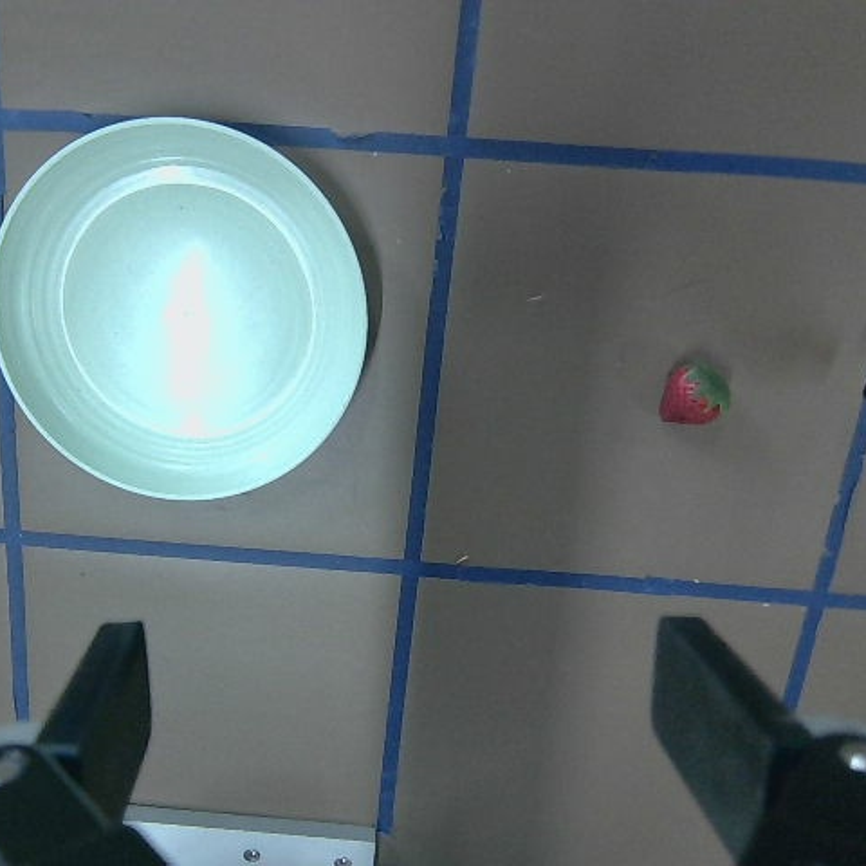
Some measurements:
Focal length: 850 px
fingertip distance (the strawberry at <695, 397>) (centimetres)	32.0
